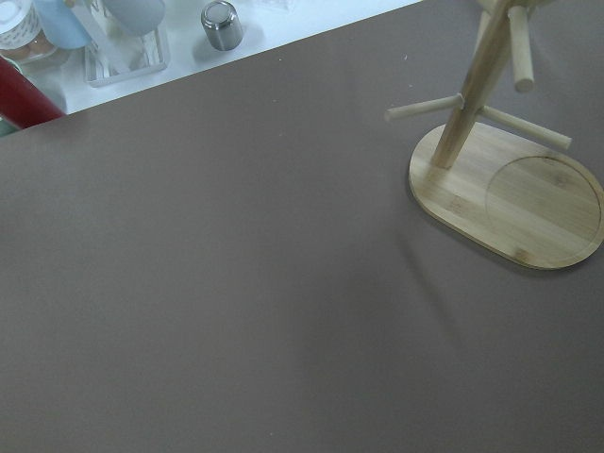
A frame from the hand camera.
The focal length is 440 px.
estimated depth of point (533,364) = 43.6 centimetres
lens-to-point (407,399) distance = 43.7 centimetres
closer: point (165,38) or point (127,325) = point (127,325)
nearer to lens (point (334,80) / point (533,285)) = point (533,285)
